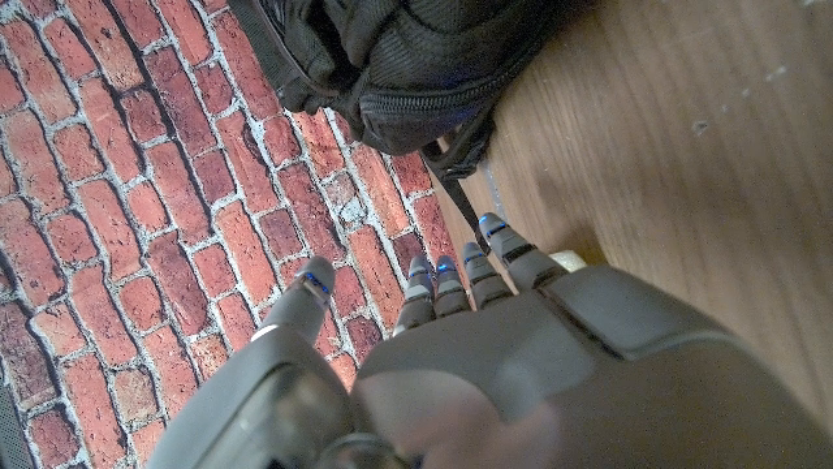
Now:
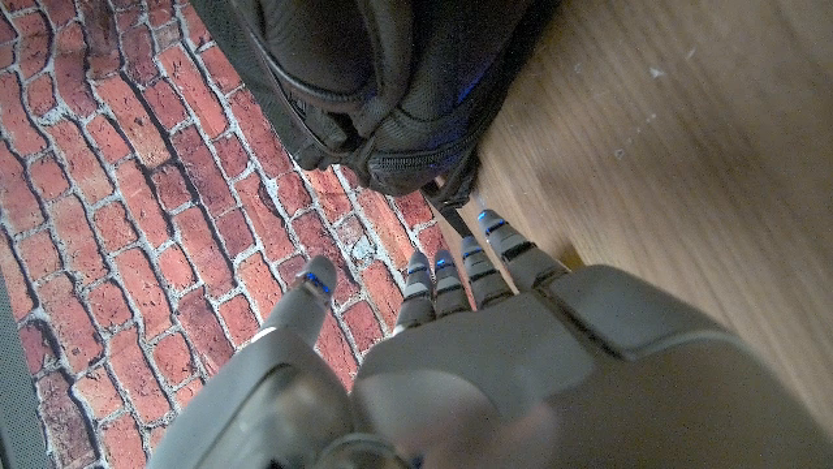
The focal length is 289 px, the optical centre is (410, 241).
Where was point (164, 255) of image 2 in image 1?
[134, 192]
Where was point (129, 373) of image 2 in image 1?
[93, 313]
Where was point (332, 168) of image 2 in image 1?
[326, 116]
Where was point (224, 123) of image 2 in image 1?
[207, 49]
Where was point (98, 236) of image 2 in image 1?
[58, 161]
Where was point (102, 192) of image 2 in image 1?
[63, 111]
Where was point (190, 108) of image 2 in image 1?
[168, 26]
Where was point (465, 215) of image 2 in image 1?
[468, 189]
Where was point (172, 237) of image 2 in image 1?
[143, 173]
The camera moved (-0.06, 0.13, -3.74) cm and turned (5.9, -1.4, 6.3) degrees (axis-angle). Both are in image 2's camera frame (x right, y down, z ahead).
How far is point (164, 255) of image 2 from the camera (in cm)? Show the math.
In image 1: (134, 192)
Lens distortion: small
With the camera's turn undone = (134, 192) rotated by (-5.9, 1.4, -6.3) degrees = (147, 252)
Shift in x = 147 - 164 = -17 px
Pixels from centre = 147 - 410 = -263 px
Depth = (focal length * move right - pixels from centre * move ahead) / shift = (289 * (-0.06) - (-263) * (-3.74)) / (-17) = (-17.34 - 983.62) / (-17) = -1000.96 / (-17) = 58.9 cm
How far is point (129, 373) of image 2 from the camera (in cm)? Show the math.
In image 1: (93, 313)
Lens distortion: small, but non-square pixels can throw off triangulation
Estimated depth ~ 55.4 cm
